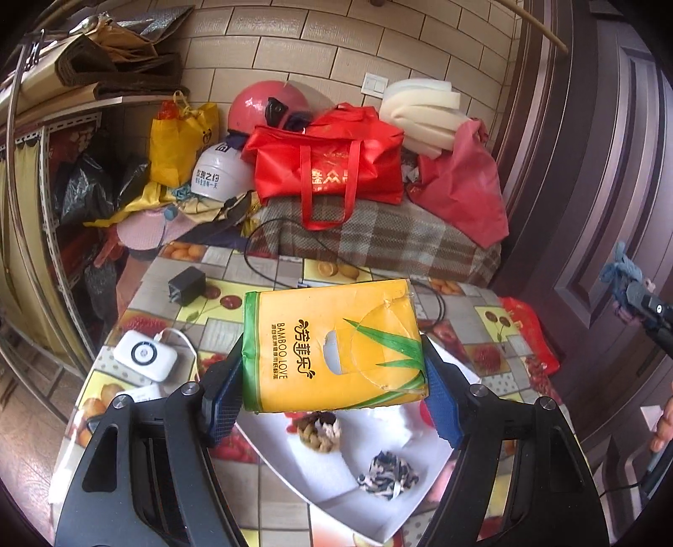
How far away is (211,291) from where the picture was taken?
0.435 metres

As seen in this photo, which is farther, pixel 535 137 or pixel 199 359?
pixel 535 137

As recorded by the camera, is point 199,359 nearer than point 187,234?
Yes

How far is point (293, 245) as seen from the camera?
695 millimetres

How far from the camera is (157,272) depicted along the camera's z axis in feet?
1.391

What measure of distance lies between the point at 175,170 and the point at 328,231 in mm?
484

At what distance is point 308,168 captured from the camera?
558mm

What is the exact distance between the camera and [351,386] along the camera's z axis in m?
0.087

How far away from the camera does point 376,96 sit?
742 millimetres

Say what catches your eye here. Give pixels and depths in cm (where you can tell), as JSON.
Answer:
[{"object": "brown knotted scrunchie", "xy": [319, 431], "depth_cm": 24.3}, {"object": "black charger", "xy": [186, 285], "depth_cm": 38.0}, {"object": "brown door", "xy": [589, 168]}, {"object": "fruit-patterned table", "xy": [277, 261], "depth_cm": 55.0}, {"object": "white power bank", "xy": [145, 356], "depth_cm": 27.2}, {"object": "white tray", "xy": [378, 505]}]

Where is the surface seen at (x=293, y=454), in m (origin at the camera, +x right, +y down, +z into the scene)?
(-0.043, 0.197, 0.231)

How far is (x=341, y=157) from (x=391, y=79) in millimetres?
469

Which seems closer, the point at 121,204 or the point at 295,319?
the point at 295,319

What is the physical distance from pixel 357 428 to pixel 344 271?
1.155 ft

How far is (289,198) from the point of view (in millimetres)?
616

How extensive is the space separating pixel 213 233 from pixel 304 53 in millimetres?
678

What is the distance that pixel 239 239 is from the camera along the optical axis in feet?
2.226

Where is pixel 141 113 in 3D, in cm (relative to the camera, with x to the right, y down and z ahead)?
(-69.5, -58.5, 60.3)
